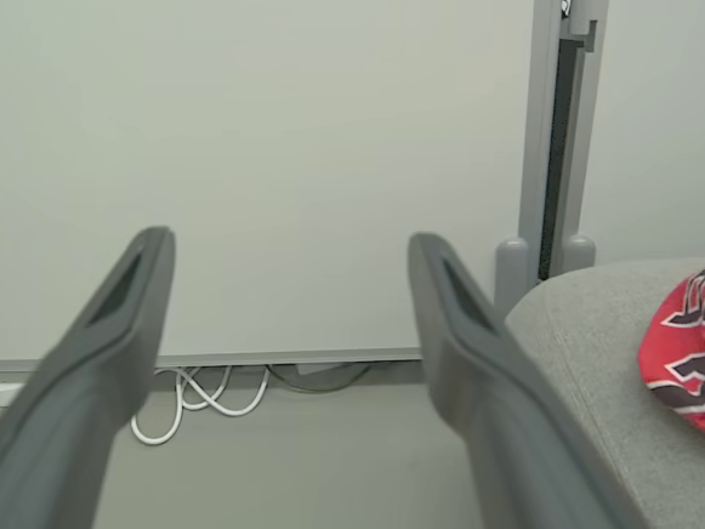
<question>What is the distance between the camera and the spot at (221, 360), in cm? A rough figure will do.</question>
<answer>86</answer>
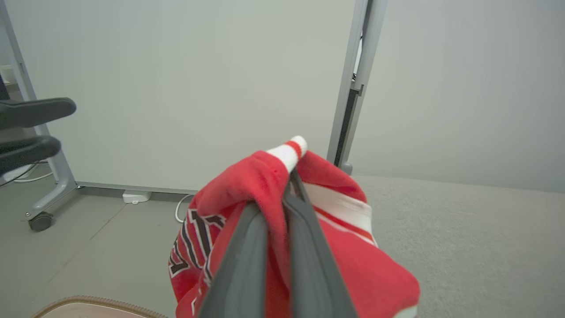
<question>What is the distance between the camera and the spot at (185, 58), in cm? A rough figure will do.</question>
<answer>60</answer>
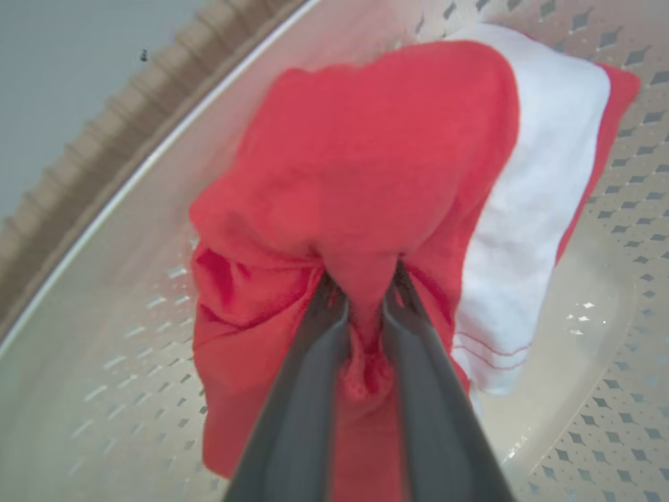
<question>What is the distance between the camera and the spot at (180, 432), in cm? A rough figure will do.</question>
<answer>19</answer>
